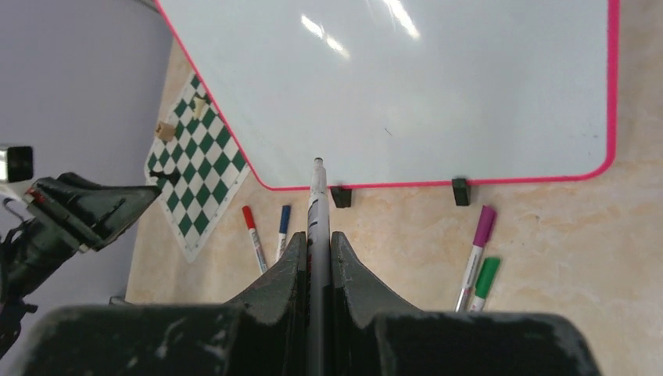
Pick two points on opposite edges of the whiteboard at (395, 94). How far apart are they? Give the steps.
Physical size ≈ 41.7 cm
Endpoints: (210, 94), (615, 94)
Apparent size = 615 - 210 = 405 px
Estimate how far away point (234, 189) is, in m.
0.59
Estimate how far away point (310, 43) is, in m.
0.33
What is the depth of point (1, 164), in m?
0.35
